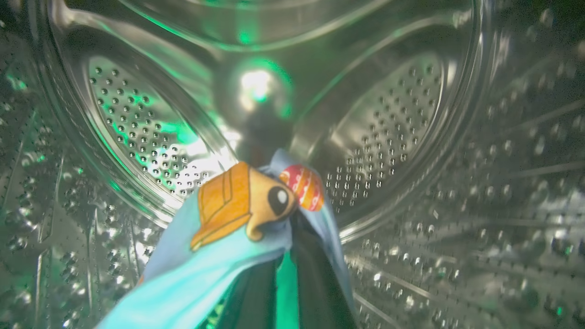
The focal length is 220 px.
range to point <373, 280> ... 10 in
depth at point <384, 309> ... 9 in
distance between point <373, 280> and point <384, 309> ... 1 in
